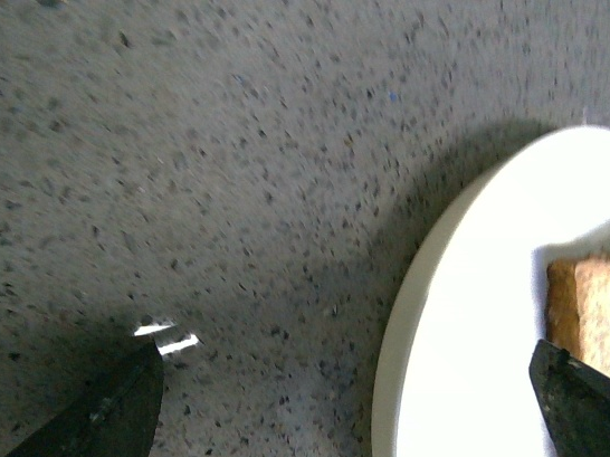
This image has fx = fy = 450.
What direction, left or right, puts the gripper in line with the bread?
Right.
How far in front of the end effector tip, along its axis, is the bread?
Roughly 59 mm.
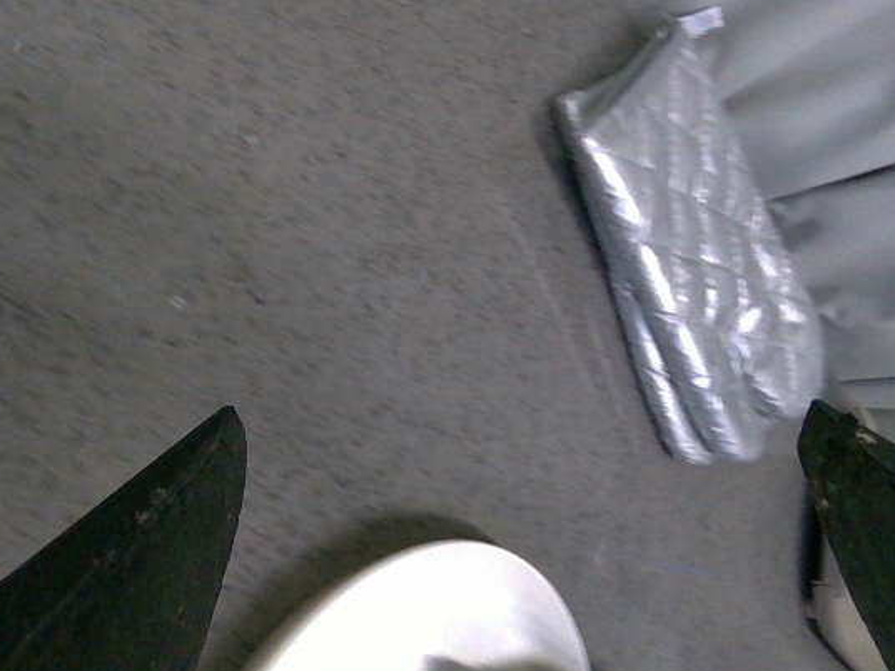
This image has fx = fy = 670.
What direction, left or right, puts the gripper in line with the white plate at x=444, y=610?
Left.
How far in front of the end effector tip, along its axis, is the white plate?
Roughly 73 mm.
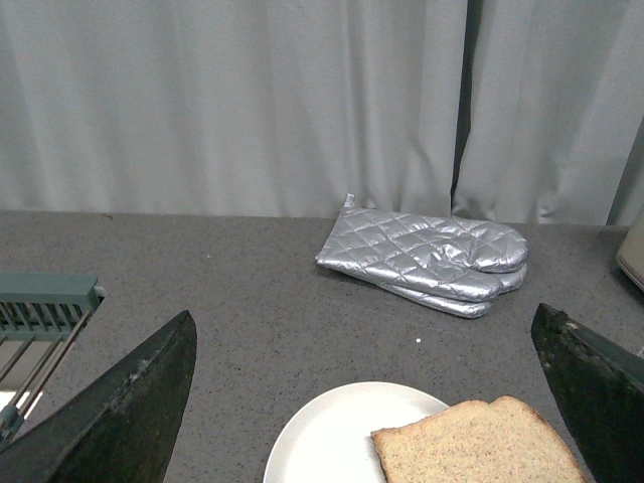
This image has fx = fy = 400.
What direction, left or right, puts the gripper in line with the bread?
Right.
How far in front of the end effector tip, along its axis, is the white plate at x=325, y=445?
Roughly 135 mm.
